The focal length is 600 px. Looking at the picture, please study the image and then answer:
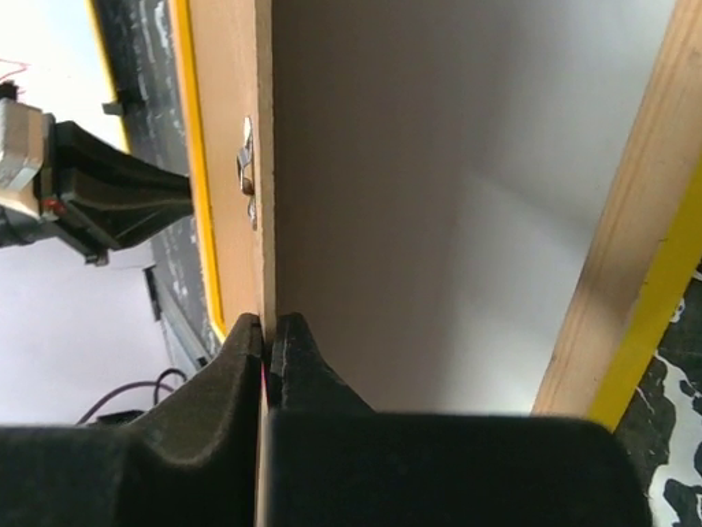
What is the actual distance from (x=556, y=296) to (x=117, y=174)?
14.27 inches

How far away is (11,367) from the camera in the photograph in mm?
827

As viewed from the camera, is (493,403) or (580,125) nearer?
(580,125)

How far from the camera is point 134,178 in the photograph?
45.3cm

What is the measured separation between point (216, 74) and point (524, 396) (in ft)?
0.872

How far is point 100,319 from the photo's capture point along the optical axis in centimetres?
87.4

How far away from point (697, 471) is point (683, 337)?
0.037 meters

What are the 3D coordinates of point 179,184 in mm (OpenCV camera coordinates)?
(-142, -66, 480)

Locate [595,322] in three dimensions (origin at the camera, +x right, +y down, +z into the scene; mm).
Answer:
(67, 16, 170)

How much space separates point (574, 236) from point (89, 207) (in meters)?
0.357

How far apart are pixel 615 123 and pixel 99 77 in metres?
0.559

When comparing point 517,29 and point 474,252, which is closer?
point 517,29

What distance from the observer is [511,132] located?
18.0cm

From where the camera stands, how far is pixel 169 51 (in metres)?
0.460

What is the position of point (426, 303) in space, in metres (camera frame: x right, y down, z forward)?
(0.030, 0.016, 0.249)

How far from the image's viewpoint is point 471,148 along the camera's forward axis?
0.649 ft

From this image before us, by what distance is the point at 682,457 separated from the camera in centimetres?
16.4

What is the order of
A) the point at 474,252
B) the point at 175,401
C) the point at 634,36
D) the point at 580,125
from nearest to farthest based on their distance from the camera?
the point at 175,401
the point at 634,36
the point at 580,125
the point at 474,252

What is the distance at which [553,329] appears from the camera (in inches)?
7.50

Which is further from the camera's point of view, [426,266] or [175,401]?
[426,266]

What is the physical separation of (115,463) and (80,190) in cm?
42.3

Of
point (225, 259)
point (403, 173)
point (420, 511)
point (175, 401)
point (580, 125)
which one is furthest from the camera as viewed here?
point (225, 259)

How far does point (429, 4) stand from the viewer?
0.631ft
